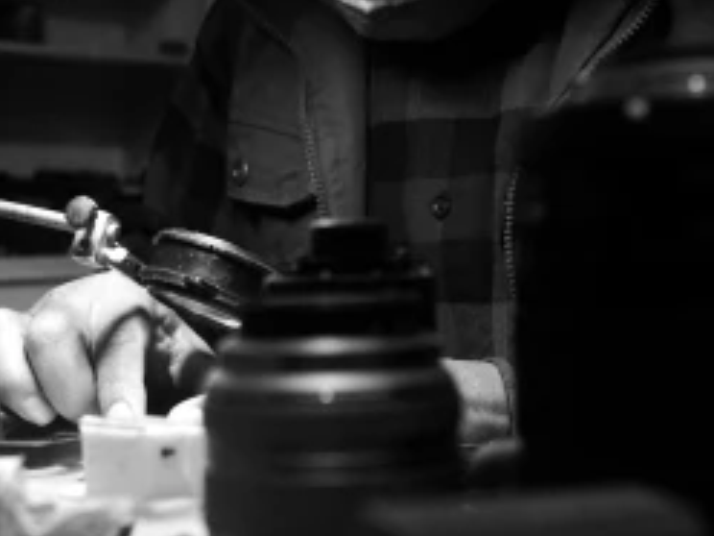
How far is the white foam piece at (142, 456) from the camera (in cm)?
77.1
